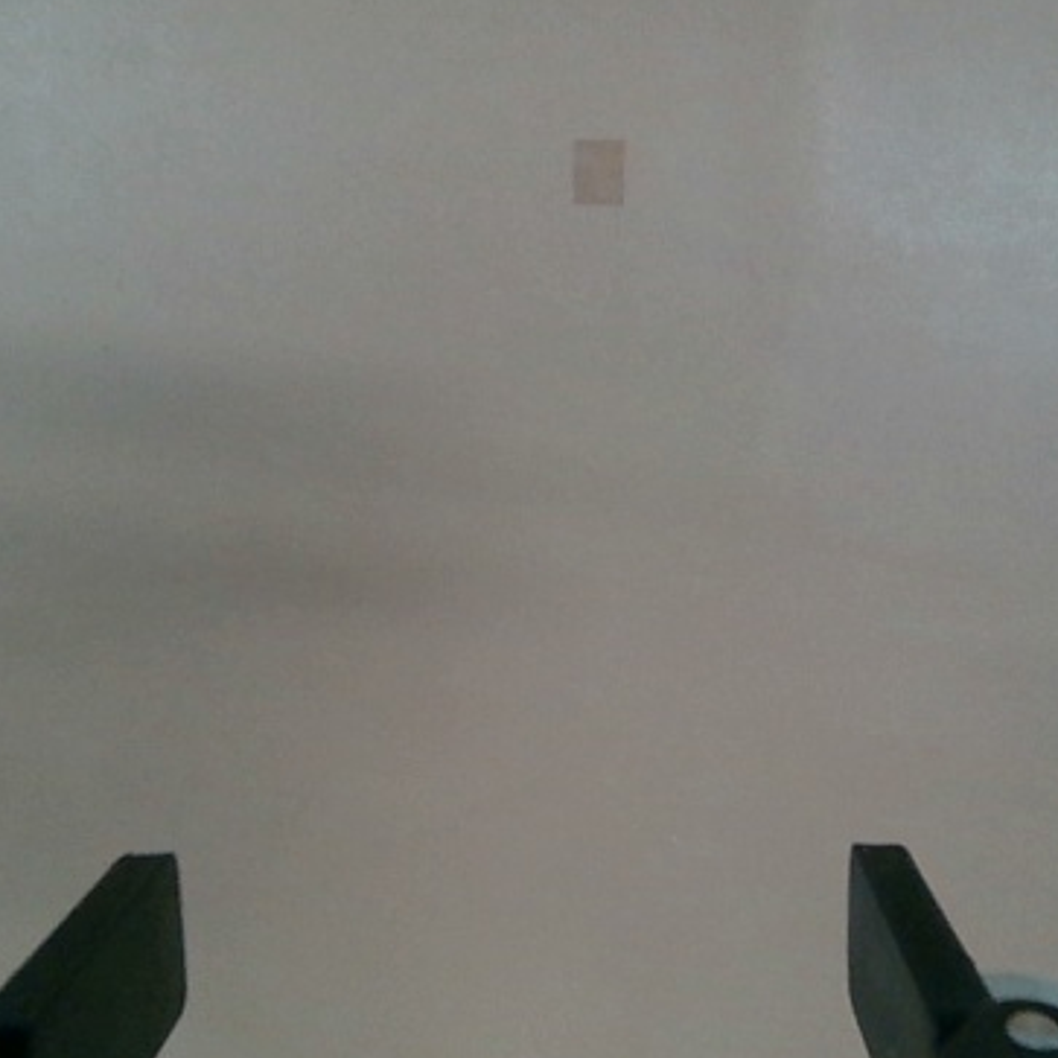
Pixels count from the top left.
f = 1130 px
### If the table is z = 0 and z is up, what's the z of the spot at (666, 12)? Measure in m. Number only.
0.000

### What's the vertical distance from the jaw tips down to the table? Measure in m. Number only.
0.383

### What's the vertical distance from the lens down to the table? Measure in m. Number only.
0.536

